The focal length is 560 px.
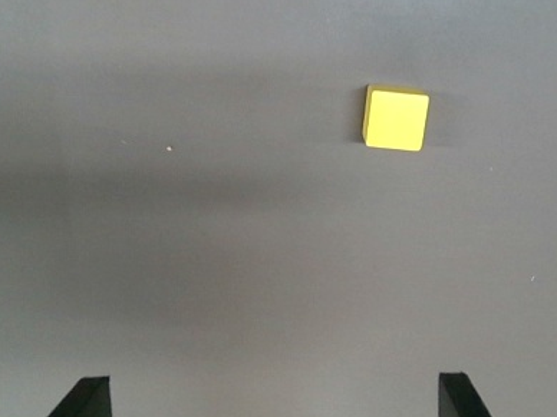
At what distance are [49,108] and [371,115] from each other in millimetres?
309

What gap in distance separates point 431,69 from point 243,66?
0.175 metres

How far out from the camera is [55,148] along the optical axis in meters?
0.558

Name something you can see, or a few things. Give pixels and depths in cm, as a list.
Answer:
- block [395, 118]: 47.7 cm

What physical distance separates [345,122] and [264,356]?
27.5cm

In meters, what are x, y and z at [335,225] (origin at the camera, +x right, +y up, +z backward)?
(0.058, -0.017, -0.562)

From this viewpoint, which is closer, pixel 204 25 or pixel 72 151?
pixel 204 25

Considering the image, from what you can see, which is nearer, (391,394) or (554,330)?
(554,330)

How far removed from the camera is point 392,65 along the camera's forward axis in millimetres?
503

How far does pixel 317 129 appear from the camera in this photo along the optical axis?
530 mm

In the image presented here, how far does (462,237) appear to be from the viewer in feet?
1.820

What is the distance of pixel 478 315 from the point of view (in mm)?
584

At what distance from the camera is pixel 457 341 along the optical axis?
1.956 feet

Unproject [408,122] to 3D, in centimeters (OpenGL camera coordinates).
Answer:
(11.4, 7.5, -47.7)

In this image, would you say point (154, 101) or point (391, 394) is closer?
point (154, 101)

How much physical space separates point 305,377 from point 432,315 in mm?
158

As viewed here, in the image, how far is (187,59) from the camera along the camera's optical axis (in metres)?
0.517

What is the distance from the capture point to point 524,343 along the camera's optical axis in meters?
0.590
